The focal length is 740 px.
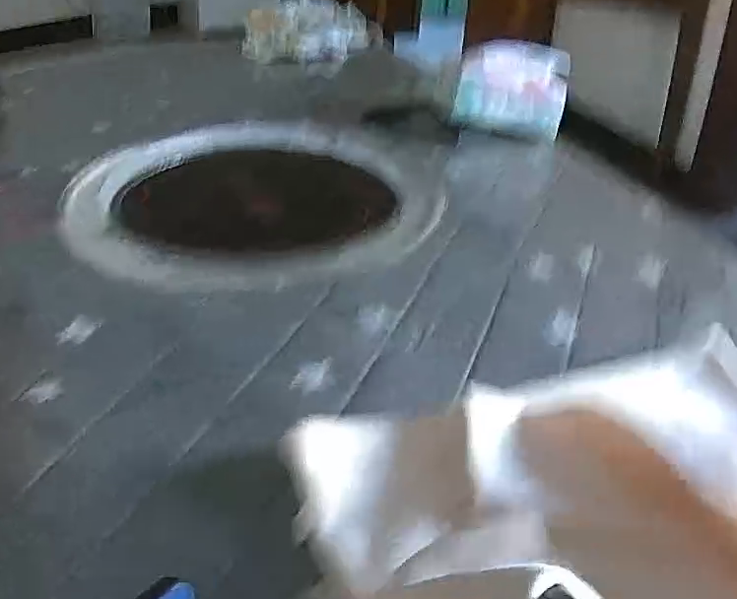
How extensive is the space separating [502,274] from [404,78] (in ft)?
1.618

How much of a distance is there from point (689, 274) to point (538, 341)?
0.598 feet

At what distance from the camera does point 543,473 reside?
0.312 meters

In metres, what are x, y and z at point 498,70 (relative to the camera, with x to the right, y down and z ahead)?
(0.131, -0.237, 0.718)

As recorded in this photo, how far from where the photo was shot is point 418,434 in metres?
0.337

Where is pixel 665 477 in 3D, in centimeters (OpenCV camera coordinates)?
(13.1, 7.4, 29.5)

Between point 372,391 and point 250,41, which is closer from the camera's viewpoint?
point 372,391

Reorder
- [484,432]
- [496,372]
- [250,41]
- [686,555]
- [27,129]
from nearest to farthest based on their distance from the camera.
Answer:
[686,555]
[484,432]
[496,372]
[27,129]
[250,41]

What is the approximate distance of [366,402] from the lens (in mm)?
380

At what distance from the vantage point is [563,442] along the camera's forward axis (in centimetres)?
32.2

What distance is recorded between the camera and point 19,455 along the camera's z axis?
0.330 m

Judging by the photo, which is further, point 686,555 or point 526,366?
point 526,366

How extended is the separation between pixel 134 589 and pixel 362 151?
498 millimetres

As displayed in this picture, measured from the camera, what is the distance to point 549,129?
2.460ft

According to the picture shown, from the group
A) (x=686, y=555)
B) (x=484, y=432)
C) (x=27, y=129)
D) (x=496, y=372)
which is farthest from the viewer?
(x=27, y=129)

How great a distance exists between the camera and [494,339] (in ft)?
1.434

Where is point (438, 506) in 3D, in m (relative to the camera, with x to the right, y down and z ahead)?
(0.030, 0.087, 0.299)

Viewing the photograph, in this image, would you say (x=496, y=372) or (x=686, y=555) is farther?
(x=496, y=372)

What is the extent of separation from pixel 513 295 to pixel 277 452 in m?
0.212

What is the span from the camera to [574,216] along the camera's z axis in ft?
1.971

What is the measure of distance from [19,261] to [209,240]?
14.2 cm

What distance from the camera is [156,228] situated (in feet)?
1.775

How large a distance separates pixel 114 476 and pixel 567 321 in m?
0.292
